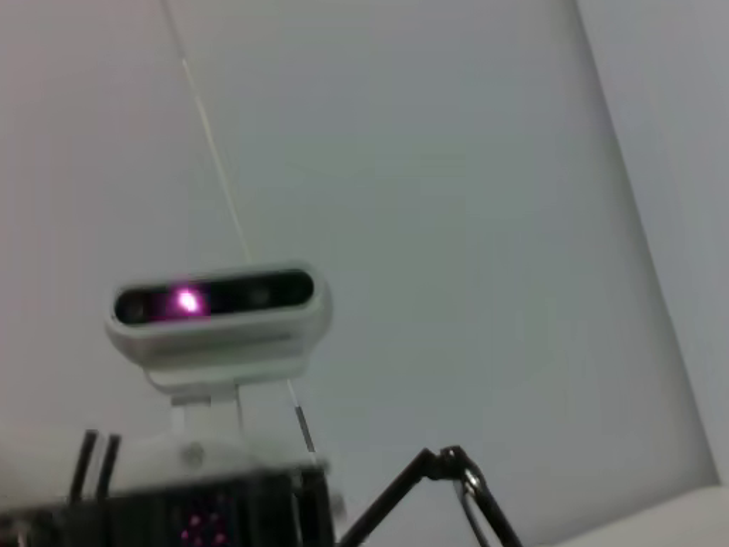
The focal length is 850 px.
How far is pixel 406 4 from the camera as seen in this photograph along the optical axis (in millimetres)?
823

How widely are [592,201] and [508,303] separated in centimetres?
13.8

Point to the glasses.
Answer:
(462, 485)

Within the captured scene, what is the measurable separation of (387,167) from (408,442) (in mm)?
270

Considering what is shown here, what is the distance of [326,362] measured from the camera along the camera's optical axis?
0.816 meters

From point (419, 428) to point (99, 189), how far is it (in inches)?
14.75

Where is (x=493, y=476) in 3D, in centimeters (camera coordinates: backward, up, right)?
(-86.7, -20.7, 13.1)

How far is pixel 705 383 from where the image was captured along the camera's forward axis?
33.25 inches

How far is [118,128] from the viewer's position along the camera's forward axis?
760 mm

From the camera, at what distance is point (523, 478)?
87.7 cm

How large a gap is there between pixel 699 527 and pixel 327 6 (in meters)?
0.609

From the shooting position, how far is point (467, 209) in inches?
33.47

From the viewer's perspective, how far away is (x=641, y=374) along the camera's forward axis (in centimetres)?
90.6

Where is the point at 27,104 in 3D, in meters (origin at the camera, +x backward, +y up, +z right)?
(-0.739, 0.143, -0.284)

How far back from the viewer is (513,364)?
869 mm
